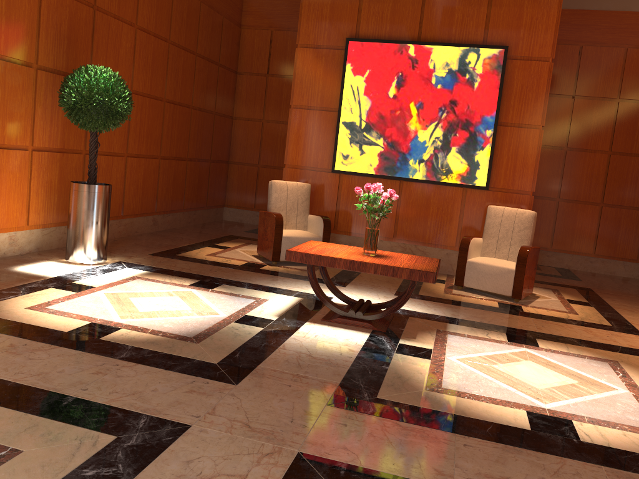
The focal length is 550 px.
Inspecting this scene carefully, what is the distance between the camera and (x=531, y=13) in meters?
6.59

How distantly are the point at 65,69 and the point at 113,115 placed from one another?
0.93 meters

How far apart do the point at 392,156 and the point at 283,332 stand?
145 inches

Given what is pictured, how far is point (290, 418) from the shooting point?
2674 mm

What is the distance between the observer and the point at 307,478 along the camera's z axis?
7.15 ft

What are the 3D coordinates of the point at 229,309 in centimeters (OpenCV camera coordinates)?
(-71, 74, 441)

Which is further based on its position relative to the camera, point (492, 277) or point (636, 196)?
point (636, 196)

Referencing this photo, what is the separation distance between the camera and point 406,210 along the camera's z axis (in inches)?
280

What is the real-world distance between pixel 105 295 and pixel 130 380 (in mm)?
1716

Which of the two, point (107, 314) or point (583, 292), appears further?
point (583, 292)

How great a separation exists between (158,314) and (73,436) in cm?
181

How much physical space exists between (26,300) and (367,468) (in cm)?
299

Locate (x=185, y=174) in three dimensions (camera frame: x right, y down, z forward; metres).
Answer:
(-2.07, -0.67, 8.56)

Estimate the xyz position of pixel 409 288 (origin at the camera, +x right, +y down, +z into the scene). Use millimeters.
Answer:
(692, 545, 4242)

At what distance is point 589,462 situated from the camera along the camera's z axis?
8.39 ft

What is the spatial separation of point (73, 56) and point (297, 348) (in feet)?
13.8

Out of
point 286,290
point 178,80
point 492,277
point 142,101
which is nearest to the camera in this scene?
point 286,290

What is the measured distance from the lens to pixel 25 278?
4.68 meters

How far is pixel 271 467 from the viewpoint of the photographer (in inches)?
87.8

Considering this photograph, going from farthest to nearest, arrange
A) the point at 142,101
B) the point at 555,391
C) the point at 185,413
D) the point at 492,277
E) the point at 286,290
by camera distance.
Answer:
the point at 142,101, the point at 492,277, the point at 286,290, the point at 555,391, the point at 185,413

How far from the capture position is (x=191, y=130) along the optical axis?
28.1 ft

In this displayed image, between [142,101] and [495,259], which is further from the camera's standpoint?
[142,101]

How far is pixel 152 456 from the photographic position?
222 cm
